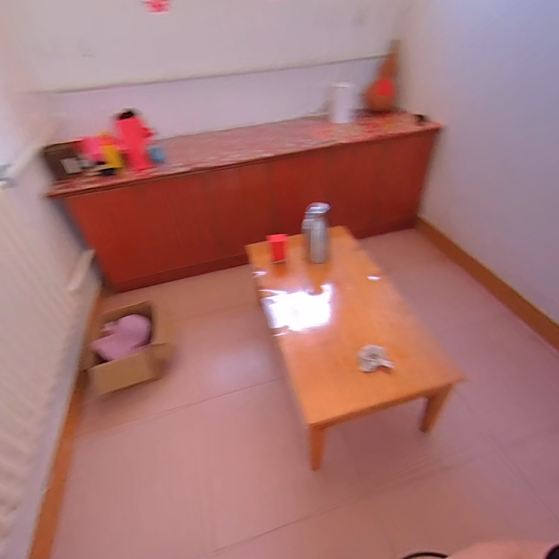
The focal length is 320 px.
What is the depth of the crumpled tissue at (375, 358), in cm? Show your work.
Endpoints: (357, 361), (392, 362)
True size ≈ 13.0 cm
Size in the image = √((392 - 357)² + (362 - 361)²) = 35 px
Depth = focal length · true size / size in the image = 320 · 13.0 / 35 = 118.9 cm
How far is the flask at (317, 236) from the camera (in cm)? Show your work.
Endpoints: (316, 202), (315, 264)
True size ≈ 32.3 cm
Size in the image = √((316 - 315)² + (264 - 202)²) = 62 px
Depth = focal length · true size / size in the image = 320 · 32.3 / 62 = 166.7 cm
